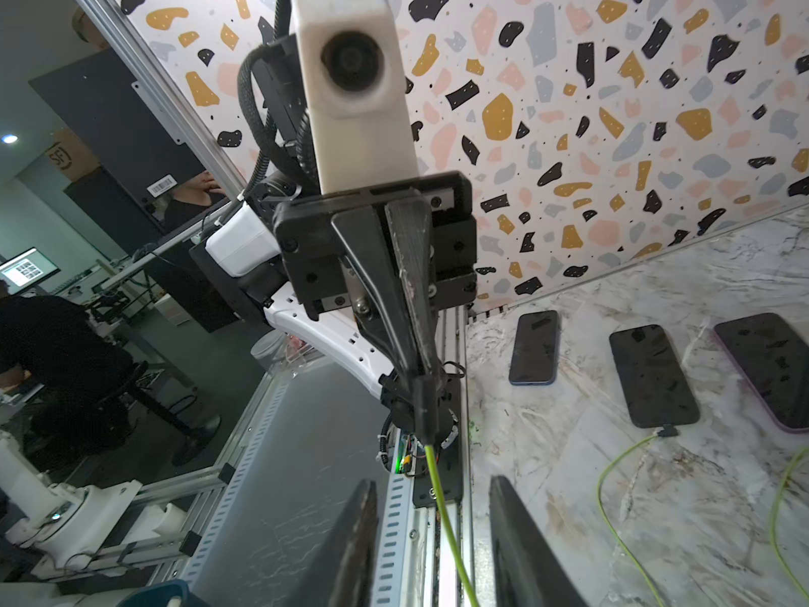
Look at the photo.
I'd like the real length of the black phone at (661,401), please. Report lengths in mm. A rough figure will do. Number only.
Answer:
140
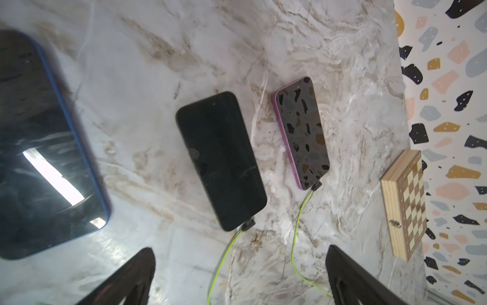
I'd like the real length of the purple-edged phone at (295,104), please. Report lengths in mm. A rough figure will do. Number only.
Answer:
146
